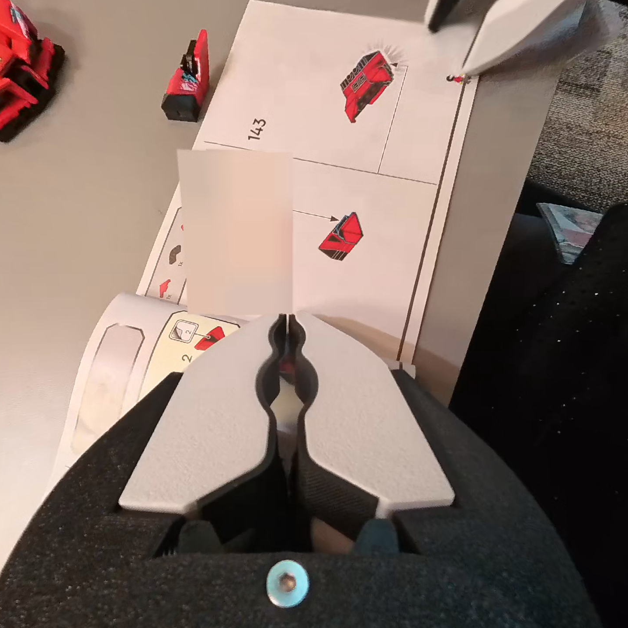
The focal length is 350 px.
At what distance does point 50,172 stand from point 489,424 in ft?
0.830

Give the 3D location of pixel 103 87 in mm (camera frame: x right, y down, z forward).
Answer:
(-116, -122, 193)

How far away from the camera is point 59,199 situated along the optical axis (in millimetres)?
174

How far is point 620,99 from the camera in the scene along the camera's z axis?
1.031 m

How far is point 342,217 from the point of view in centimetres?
16.5

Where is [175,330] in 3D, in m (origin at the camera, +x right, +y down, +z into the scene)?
(-0.054, 0.007, 0.132)

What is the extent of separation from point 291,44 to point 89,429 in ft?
0.690

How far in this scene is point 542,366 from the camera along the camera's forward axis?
0.179 meters

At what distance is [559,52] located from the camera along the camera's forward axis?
0.617ft

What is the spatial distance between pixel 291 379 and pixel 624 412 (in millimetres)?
141

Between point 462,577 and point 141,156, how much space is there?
0.206 meters

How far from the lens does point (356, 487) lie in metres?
0.065

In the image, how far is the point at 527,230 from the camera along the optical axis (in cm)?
29.8

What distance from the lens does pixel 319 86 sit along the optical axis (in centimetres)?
18.8

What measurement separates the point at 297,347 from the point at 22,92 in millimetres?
200

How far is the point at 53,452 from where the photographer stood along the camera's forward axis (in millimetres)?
137

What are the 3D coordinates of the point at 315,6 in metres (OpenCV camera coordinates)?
(-0.001, -0.164, 0.203)
